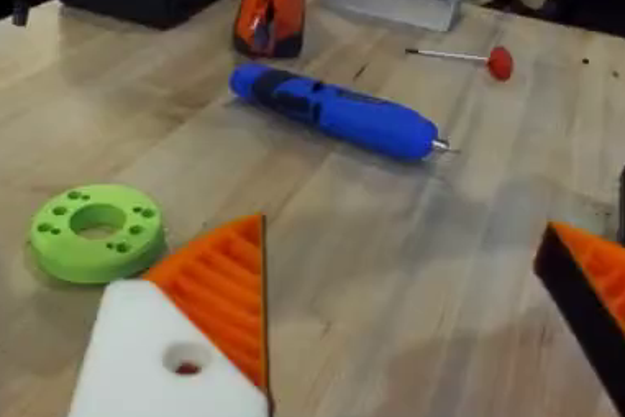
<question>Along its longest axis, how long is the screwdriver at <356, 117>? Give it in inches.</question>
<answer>8.6 inches end to end.</answer>
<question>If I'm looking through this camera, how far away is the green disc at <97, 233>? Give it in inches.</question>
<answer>Approximately 16.7 inches.</answer>
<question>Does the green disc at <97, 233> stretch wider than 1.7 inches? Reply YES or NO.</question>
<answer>YES</answer>
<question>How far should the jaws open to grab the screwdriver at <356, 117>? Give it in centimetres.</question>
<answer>Best guess: 4.3 centimetres.</answer>
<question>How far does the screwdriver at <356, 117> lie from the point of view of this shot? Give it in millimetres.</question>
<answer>About 527 millimetres from the camera.</answer>
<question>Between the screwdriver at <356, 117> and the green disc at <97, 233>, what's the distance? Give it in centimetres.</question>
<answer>They're about 24.6 centimetres apart.</answer>
